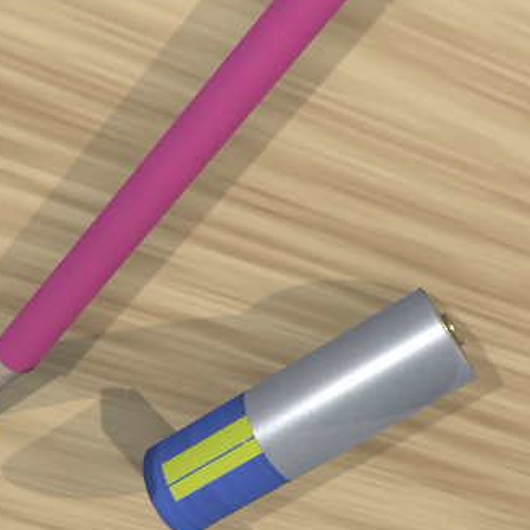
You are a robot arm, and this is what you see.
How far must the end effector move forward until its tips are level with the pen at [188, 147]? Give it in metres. About 0.024 m.
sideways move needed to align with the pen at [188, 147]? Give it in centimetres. Should be 1.7 cm left.
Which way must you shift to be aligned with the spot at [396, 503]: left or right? My answer: right.
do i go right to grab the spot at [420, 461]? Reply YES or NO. YES
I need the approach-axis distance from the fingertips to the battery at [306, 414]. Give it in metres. Still 0.010 m.
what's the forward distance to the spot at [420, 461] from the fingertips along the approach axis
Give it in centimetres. The spot at [420, 461] is 2.8 cm ahead.
